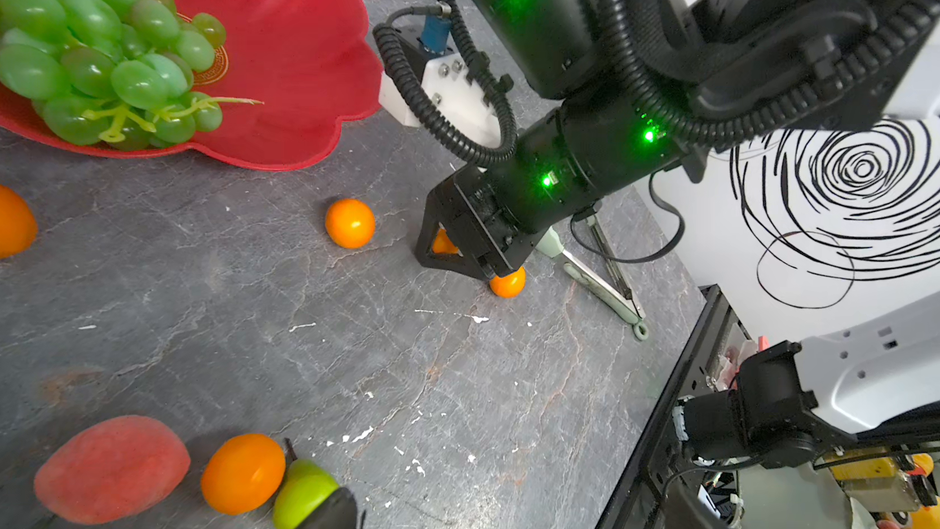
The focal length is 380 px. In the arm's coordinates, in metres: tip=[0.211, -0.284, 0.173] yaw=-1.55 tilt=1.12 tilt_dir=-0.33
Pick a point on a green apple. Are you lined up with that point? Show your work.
Green apple: at (303, 494)
Going straight down, the gripper lands at: (332, 521)
Offset right in the picture ~ -0.023 m
Offset up in the picture ~ 0.010 m
Picture right, in the arm's axes = (cos(yaw), sin(yaw)) = (cos(-1.55), sin(-1.55)) = (0.021, -1.000)
Picture up, in the arm's axes = (-sin(yaw), cos(yaw)) = (1.000, 0.021)
Move = offset right * picture right + offset up * picture up = -0.023 * (0.021, -1.000) + 0.010 * (1.000, 0.021) = (0.010, 0.023) m
Target = tip + move = (0.211, -0.284) + (0.010, 0.023) = (0.221, -0.261) m
Distance to move = sqrt(0.010**2 + 0.023**2) = 0.025 m
Lined up (within 0.02 m)? 0.025 >= 0.02, so no
